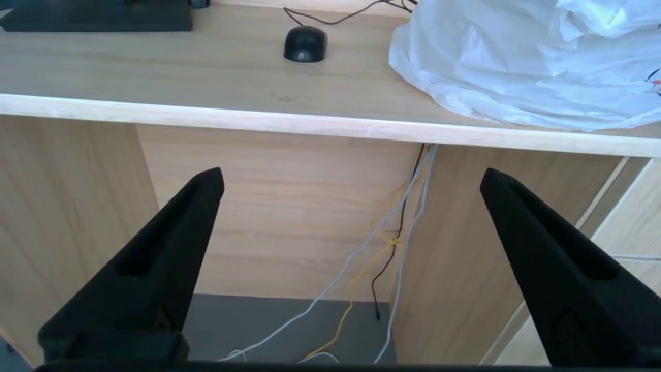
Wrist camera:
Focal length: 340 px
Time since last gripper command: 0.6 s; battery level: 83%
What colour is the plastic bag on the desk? White
At what distance from the camera does the spot at pixel (52, 296) appear? A rough figure will do. Reply in plain English. Estimated at 64 cm.
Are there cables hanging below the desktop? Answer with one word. Yes
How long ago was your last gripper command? 0.6 s
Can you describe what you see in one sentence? My two dark gripper fingers are in front of a light wooden desk with a computer mouse and a white plastic bag on top, and several cables hang down underneath it.
Who is nearer to the camera, the spot at pixel (468, 26) or the spot at pixel (535, 227)? Reply in plain English. It's the spot at pixel (535, 227).
